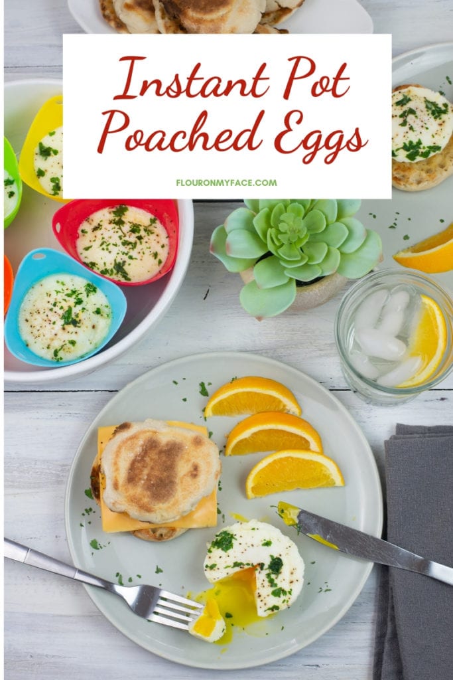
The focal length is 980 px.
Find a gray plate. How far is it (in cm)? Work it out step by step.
Location: (190, 548)
Opposite edges: (171, 659), (285, 366)
Size in pixels = √((285 − 171)² + (659 − 366)²) = 314 px
True size ≈ 24.1 cm
Distance = focal length × true size / size in pixels = 980 × 24.1 / 314 = 75.2 cm
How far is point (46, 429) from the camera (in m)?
0.780
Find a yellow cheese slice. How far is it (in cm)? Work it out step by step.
Location: (131, 523)
Opposite edges: (100, 477), (217, 518)
Size in pixels = √((217 − 100)² + (518 − 477)²) = 124 px
True size ≈ 9.3 cm
Distance = focal length × true size / size in pixels = 980 × 9.3 / 124 = 73.5 cm
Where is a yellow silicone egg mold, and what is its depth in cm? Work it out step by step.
Location: (35, 137)
Opposite edges: (31, 187), (52, 97)
Size in pixels = √((52 − 31)² + (187 − 97)²) = 92 px
True size ≈ 7.1 cm
Distance = focal length × true size / size in pixels = 980 × 7.1 / 92 = 75.6 cm
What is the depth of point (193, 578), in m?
0.747
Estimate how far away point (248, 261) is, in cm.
69.5
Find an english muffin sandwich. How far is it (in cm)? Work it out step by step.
Location: (156, 478)
Opposite edges: (92, 473), (216, 485)
Size in pixels = √((216 − 92)² + (485 − 473)²) = 125 px
True size ≈ 9.3 cm
Distance = focal length × true size / size in pixels = 980 × 9.3 / 125 = 72.9 cm
